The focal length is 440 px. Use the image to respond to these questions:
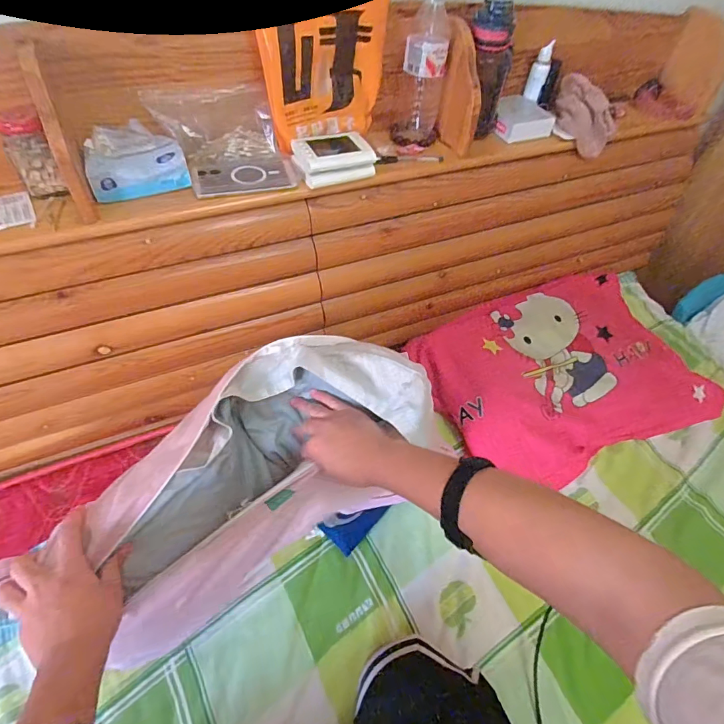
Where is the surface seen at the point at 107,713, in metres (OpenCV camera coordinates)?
(-0.345, 0.477, 0.598)

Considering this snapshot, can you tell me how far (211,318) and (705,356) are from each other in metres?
1.130

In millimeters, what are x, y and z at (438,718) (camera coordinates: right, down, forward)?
(95, 440, 543)

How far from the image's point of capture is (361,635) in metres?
0.670

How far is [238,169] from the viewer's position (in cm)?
69.3

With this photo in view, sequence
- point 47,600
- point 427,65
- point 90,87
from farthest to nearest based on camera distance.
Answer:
point 427,65 > point 90,87 > point 47,600

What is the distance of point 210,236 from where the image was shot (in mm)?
681

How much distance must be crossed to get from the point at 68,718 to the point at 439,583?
1.729 feet

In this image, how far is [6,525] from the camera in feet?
2.541

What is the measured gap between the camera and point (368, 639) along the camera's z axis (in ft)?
2.190

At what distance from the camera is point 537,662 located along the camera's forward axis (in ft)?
2.130

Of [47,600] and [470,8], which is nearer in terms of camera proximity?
[47,600]

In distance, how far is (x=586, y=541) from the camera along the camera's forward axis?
31.0cm

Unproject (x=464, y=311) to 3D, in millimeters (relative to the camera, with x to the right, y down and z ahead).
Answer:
(226, -112, 968)

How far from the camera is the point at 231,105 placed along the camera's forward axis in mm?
676

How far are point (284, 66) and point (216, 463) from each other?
569mm

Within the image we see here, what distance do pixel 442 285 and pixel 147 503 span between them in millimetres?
683

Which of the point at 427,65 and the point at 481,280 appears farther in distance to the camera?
the point at 481,280

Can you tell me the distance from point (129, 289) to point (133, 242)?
7.6 cm

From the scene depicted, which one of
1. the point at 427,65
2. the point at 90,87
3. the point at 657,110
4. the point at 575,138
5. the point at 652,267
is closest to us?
the point at 90,87

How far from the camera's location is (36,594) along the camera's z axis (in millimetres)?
413

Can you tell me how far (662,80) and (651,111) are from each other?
5.6cm

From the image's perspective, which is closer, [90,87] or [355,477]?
[355,477]
